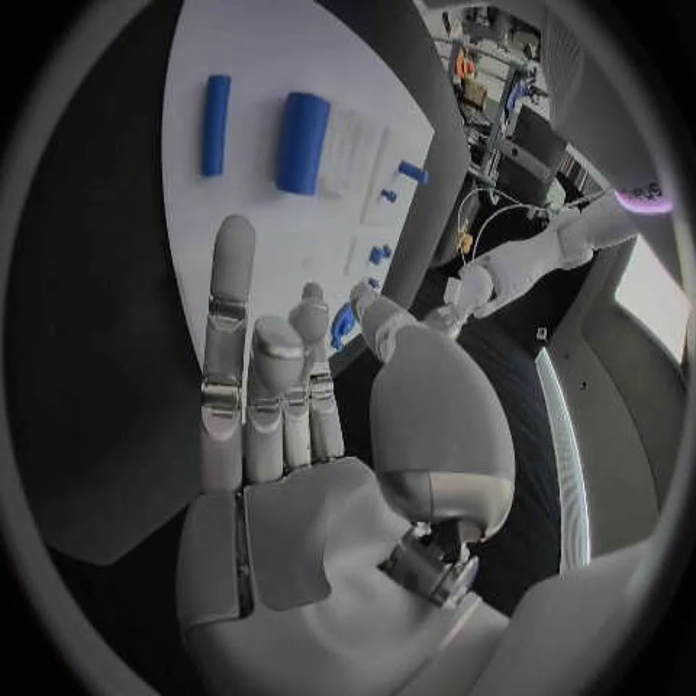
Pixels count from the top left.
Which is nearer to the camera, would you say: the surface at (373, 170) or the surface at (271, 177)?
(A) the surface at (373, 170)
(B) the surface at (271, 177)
B
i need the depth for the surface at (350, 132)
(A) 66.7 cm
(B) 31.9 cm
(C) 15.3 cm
C
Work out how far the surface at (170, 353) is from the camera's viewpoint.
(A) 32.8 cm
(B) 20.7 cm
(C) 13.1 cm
C
